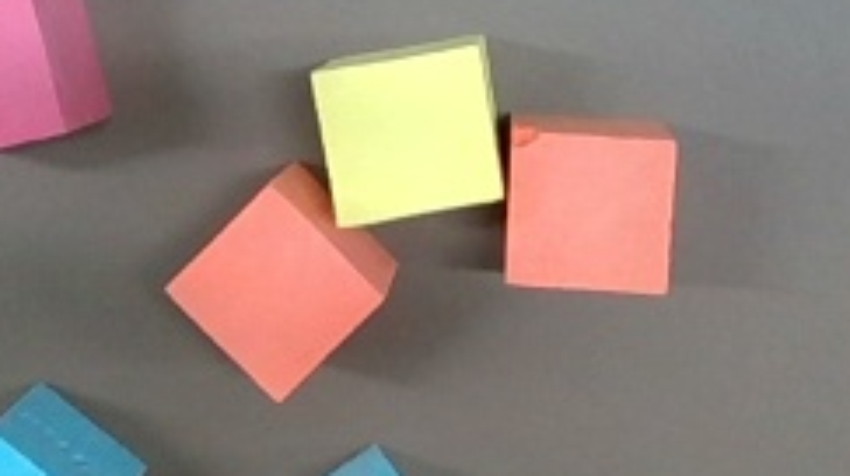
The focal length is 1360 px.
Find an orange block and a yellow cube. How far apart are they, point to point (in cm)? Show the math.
Orange block: pixel (285, 281), depth ~ 51.1 cm
Yellow cube: pixel (411, 124), depth ~ 50.0 cm
Difference across the image ~ 7.6 cm
Depth difference = 51.1 - 50.0 = 1.1 cm
Straight-line distance = sqrt(difference across the image**2 + depth difference**2) = sqrt(7.6**2 + 1.1**2) = 7.7 cm
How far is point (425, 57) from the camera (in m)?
0.497
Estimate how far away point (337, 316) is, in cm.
51.2
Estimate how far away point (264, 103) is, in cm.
56.0
